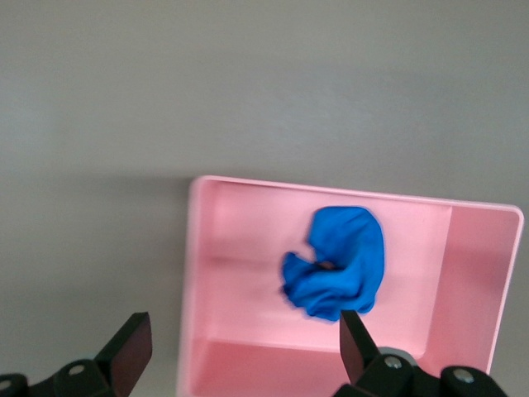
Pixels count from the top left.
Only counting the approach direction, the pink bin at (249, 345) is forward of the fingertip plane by 242mm.
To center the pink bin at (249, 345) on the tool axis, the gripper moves 10mm left and 162mm down.
